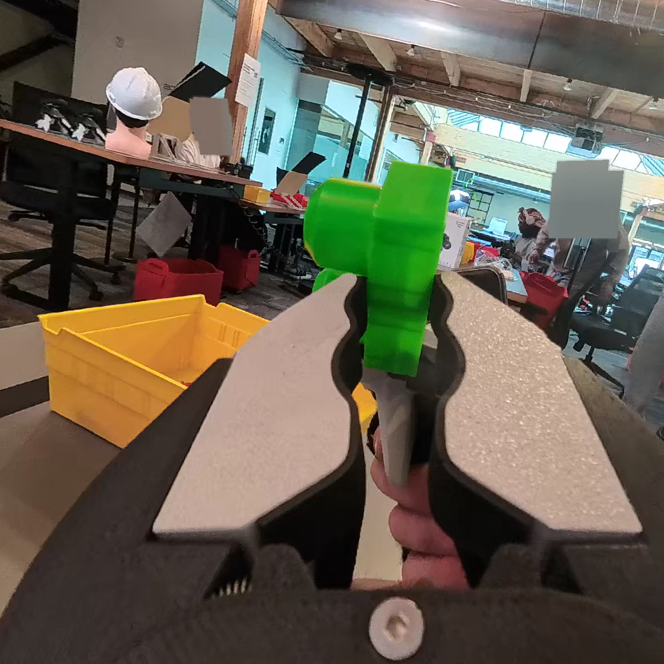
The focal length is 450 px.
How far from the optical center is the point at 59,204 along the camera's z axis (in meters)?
2.405

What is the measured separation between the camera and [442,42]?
3.868 metres

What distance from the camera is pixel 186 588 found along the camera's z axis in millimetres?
61

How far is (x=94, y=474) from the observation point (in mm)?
444

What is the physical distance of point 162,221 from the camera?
3651 millimetres

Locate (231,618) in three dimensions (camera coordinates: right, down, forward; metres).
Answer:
(-0.010, 0.031, 0.053)

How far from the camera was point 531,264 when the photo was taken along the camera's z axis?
336.1 cm

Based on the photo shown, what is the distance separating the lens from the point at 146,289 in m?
2.841

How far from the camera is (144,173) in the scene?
2.357m

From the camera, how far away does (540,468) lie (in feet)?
0.220
